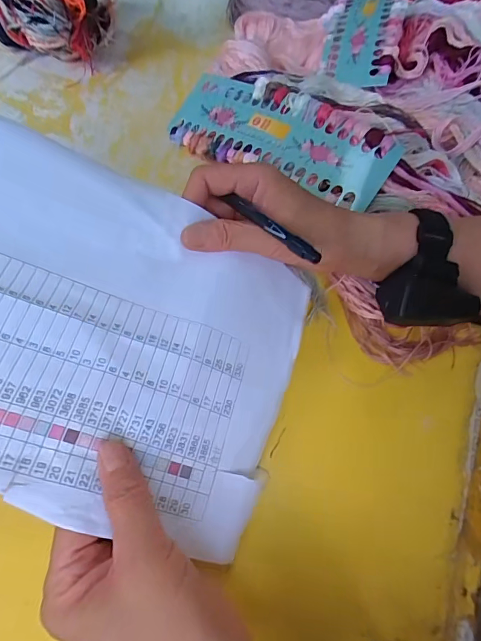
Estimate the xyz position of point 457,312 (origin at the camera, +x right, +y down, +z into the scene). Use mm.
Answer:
(153, -6, 293)

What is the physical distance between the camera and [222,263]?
11.51 inches

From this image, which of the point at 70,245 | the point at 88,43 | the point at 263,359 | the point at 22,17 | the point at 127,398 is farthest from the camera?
the point at 88,43

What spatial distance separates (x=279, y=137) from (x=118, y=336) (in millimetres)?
274

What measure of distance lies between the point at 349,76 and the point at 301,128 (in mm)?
149

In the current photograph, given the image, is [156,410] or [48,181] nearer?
[156,410]

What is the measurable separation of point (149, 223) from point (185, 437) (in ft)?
0.460

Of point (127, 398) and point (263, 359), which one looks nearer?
point (127, 398)

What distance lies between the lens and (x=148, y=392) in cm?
23.5

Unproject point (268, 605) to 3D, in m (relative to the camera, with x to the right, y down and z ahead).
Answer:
(0.017, 0.168, 0.246)

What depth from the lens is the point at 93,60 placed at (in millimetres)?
535

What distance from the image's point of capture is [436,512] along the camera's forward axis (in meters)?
0.277

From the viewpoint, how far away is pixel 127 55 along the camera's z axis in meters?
0.553

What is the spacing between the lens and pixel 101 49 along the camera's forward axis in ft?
1.771

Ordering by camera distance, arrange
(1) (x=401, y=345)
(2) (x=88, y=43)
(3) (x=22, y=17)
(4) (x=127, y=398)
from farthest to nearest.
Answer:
(2) (x=88, y=43)
(3) (x=22, y=17)
(1) (x=401, y=345)
(4) (x=127, y=398)

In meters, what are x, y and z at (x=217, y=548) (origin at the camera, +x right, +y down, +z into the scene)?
(-0.013, 0.128, 0.233)

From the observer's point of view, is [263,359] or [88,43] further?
[88,43]

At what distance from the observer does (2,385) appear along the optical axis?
213 millimetres

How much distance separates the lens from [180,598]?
0.178 meters

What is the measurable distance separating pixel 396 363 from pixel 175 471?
192 millimetres

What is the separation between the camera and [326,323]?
34.7cm

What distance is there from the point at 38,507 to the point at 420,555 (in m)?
0.228

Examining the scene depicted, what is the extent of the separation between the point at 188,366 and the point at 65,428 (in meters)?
0.074
